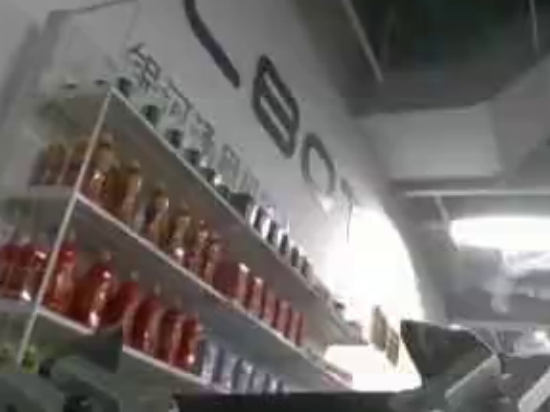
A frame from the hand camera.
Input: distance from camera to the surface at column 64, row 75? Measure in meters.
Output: 1.962
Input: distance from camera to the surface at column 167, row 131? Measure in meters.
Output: 2.050
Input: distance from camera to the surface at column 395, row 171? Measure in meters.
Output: 5.666
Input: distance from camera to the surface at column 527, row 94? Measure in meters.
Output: 4.820
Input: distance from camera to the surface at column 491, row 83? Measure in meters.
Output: 4.640
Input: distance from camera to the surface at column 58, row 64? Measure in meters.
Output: 1.964
